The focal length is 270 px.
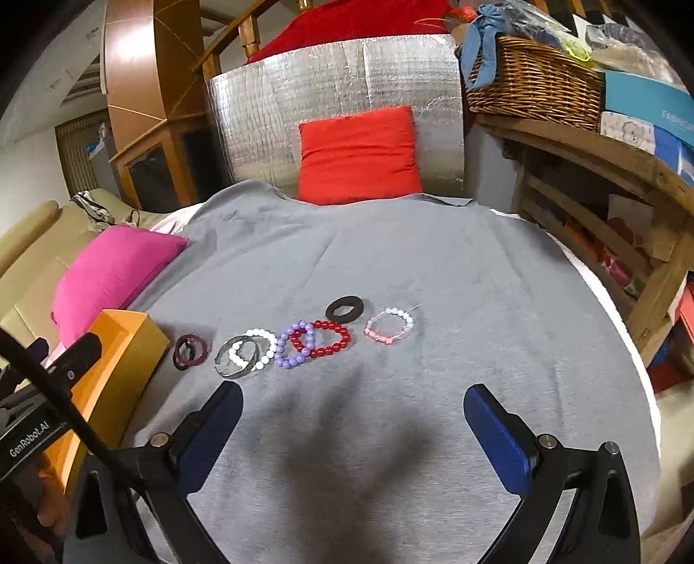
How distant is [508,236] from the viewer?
0.440 meters

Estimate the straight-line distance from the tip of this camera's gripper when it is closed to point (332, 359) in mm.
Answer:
158

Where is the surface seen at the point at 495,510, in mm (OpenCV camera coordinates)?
(113, 161, 140)

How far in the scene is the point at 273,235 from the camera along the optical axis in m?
0.574

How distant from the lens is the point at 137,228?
1.665 feet

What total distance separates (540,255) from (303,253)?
44.4 cm

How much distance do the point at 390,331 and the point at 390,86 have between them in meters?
0.899

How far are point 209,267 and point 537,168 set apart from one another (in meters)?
1.127

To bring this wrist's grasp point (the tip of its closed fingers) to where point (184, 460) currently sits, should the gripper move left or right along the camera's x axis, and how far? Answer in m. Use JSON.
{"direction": "left", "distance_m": 0.050}

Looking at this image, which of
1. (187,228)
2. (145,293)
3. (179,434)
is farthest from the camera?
(187,228)

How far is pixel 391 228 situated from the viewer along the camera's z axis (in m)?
0.521

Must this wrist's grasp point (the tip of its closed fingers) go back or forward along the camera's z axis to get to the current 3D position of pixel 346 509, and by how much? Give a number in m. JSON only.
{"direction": "forward", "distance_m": 0.036}

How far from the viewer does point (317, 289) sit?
38.5cm

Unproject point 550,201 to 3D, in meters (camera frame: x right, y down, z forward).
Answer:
(0.758, -0.398, 0.751)

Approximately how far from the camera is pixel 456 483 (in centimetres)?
16.8

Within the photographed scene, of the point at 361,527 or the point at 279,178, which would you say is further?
the point at 279,178

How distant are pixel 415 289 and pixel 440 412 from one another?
18.2 centimetres

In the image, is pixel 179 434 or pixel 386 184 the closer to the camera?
pixel 179 434

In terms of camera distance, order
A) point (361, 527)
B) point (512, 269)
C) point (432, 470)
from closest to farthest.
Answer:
point (361, 527) → point (432, 470) → point (512, 269)

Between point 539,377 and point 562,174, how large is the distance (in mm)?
834

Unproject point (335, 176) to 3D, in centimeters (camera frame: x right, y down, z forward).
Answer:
(-5.2, -40.7, 77.1)

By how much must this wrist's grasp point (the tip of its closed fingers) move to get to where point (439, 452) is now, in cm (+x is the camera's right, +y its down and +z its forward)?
(7.3, 8.7, 6.4)

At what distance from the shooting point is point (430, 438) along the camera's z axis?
0.204m

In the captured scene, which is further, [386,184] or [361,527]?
[386,184]

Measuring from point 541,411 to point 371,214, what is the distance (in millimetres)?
527

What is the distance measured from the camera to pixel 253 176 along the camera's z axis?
993 millimetres

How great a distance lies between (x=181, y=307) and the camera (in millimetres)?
419
